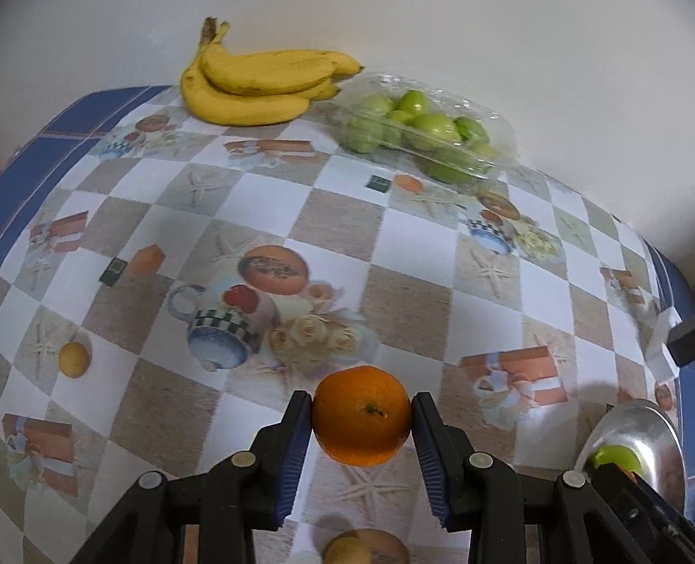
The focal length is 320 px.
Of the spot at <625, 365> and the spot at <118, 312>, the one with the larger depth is the spot at <625, 365>.
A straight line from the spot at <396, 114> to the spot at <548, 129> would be 0.210 metres long.
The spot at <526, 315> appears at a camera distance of 0.237 metres.
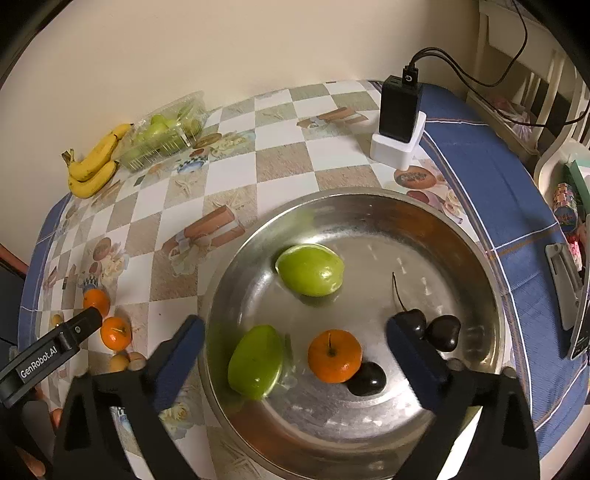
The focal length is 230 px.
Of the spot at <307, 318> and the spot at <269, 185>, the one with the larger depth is the spot at <269, 185>.
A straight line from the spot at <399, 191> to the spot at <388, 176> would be 0.024 metres long.
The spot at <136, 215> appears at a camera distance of 0.267 metres.
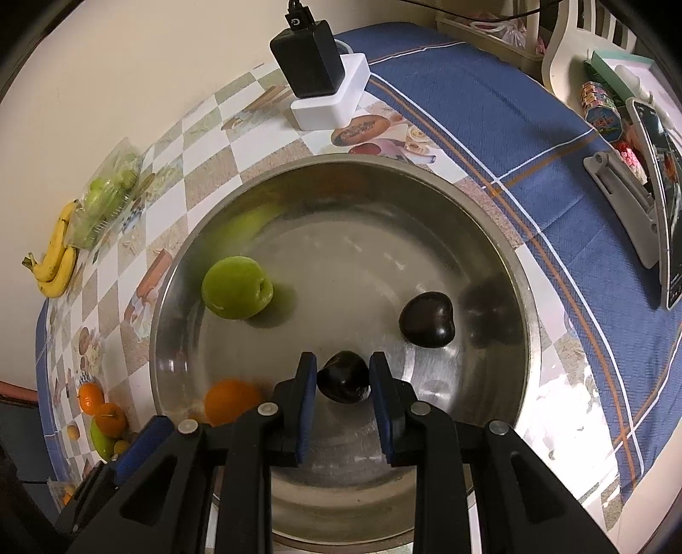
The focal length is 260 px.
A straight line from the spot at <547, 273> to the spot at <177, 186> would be 0.353 metres long.
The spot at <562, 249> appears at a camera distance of 0.126 metres.
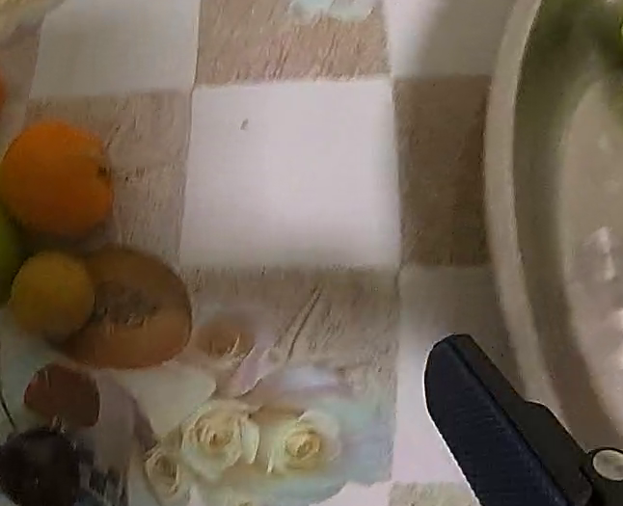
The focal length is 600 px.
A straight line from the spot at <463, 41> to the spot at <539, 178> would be 0.056 metres long.
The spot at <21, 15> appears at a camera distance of 0.205 metres.
